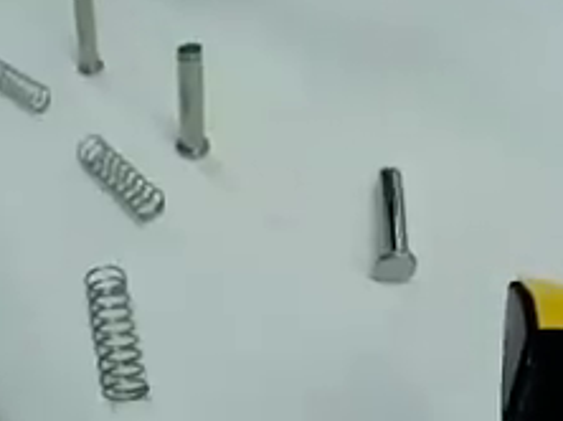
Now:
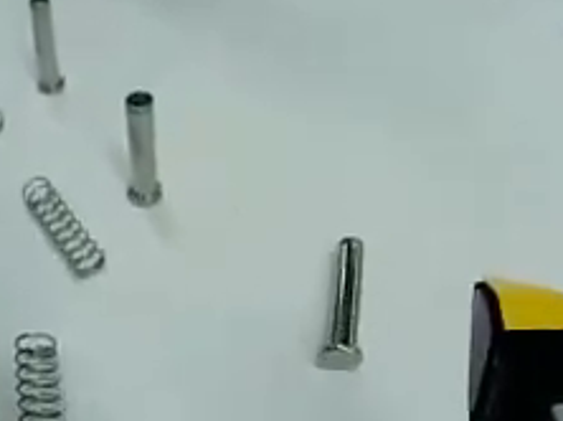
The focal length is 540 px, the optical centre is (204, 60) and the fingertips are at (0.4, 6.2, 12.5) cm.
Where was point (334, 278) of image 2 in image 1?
[378, 203]
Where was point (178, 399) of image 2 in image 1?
[246, 319]
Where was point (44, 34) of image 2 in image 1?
[85, 18]
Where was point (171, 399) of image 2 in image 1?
[238, 319]
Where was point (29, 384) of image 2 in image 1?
[102, 315]
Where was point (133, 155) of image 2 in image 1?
[182, 110]
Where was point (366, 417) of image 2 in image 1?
[419, 326]
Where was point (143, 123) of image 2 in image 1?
[193, 73]
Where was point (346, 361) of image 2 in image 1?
[400, 269]
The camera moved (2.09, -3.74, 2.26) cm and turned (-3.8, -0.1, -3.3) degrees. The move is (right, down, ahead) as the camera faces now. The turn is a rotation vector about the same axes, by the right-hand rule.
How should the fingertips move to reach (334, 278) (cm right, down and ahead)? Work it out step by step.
Same point in image 1: (378, 203)
Lens distortion: too large to triangulate
Depth ≈ 21.2 cm
Right of the camera ≈ 5.5 cm
Down from the camera ≈ 9.3 cm
Offset = (right, down, depth) - fingertips = (5.5, 9.3, 21.2) - (0.4, 6.2, 12.5) = (5.1, 3.1, 8.7) cm
Would the fingertips close on that exact spot? no
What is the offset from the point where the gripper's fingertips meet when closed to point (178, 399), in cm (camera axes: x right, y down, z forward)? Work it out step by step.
Same point in image 1: (246, 319)
Lens distortion: too large to triangulate
Depth ≈ 16.6 cm
Right of the camera ≈ -0.9 cm
Down from the camera ≈ 12.2 cm
Offset = (right, down, depth) - fingertips = (-0.9, 12.2, 16.6) - (0.4, 6.2, 12.5) = (-1.3, 6.0, 4.1) cm
Would the fingertips close on that exact spot? no
